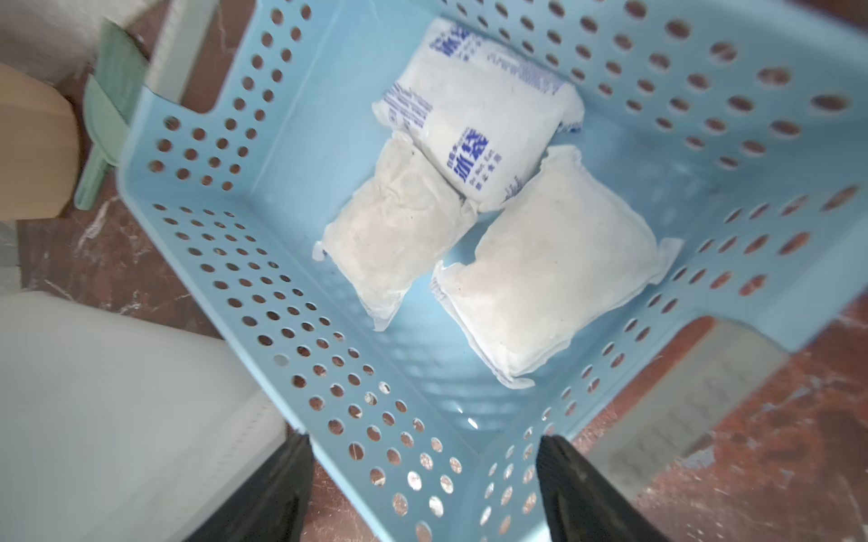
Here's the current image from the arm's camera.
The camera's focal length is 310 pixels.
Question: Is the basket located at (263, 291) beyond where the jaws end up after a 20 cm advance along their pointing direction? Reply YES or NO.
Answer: NO

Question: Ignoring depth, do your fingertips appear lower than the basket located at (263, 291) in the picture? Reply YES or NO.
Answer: YES.

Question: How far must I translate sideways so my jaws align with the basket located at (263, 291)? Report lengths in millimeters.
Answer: For the basket located at (263, 291): 107 mm left.

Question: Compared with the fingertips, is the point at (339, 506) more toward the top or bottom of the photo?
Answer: The point at (339, 506) is nearer the bottom of the photo than the fingertips.

